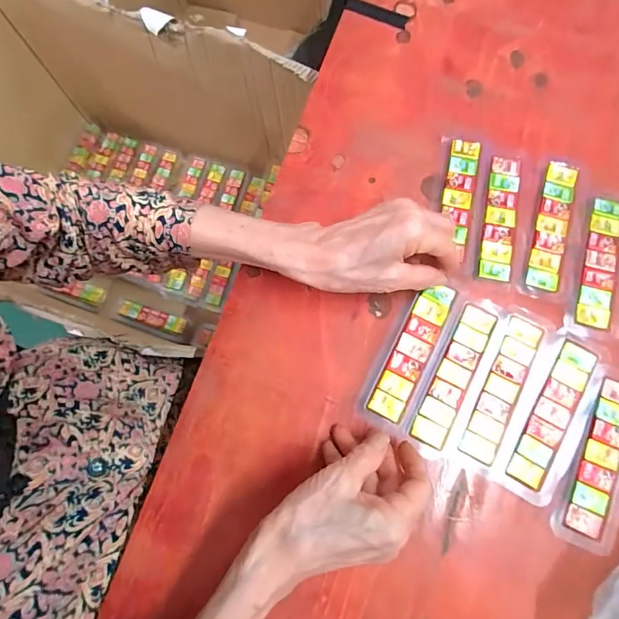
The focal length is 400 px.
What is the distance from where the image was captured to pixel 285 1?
3.786 feet

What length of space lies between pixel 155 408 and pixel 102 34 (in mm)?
555

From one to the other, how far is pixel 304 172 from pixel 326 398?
212 millimetres

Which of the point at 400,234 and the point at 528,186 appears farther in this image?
the point at 528,186

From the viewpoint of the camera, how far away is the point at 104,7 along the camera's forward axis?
1.787 feet

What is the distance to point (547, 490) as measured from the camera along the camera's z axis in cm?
30.1

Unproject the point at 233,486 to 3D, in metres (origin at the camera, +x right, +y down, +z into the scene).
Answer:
(-0.061, 0.142, 0.317)

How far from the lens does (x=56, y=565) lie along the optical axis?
0.296 metres

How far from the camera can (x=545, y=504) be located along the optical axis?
0.299 meters

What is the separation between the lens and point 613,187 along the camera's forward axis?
0.365 m

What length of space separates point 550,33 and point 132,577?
0.638 metres

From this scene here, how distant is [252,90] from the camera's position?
557 mm

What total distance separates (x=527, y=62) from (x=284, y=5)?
41.05 inches

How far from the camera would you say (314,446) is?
1.049ft

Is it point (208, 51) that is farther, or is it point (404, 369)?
point (208, 51)

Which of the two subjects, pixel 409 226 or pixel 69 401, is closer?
pixel 409 226

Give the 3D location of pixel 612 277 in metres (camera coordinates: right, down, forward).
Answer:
(0.260, -0.028, 0.340)

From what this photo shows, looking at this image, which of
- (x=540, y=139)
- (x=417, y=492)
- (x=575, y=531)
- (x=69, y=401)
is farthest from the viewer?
(x=540, y=139)

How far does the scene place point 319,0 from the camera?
111.7 centimetres

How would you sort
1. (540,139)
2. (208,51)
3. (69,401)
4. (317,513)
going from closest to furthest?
(317,513)
(69,401)
(540,139)
(208,51)

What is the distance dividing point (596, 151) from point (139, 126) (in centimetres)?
73.5

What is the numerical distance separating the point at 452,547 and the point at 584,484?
11.2 centimetres

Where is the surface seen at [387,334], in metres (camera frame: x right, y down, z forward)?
(0.067, 0.022, 0.340)
